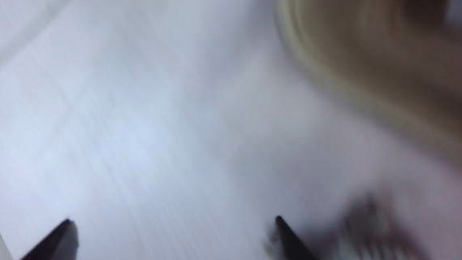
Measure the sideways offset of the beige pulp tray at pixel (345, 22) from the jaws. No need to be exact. The side offset from the fingertips to the beige pulp tray at pixel (345, 22) works out to 6 cm right.
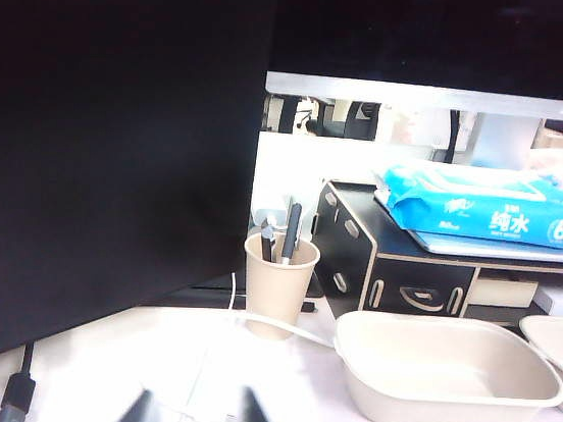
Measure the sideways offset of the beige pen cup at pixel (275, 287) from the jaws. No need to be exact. The side offset from the fingertips to the beige pen cup at pixel (275, 287) works out to 4 cm right.
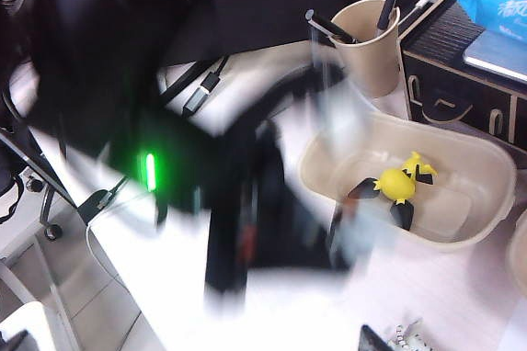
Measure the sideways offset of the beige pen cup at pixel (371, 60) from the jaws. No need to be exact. The side offset from the fingertips to the beige pen cup at pixel (371, 60) works out to 14 cm right.
